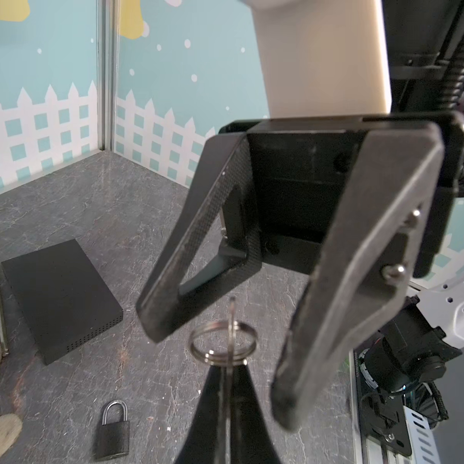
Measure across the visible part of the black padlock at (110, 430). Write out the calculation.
True size: about 3.3 cm
Endpoints: (98, 430), (129, 431)
Apparent size = sqrt((129 - 98)^2 + (431 - 430)^2) = 31 px
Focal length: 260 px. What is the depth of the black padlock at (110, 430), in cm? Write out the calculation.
Distance = focal length * true size / apparent size = 260 * 3.3 / 31 = 27.7 cm
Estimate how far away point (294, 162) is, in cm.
10.7
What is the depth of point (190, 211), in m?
0.094
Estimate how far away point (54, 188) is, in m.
0.552
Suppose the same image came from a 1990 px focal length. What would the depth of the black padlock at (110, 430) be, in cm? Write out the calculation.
Distance = focal length * true size / apparent size = 1990 * 3.3 / 31 = 211.8 cm
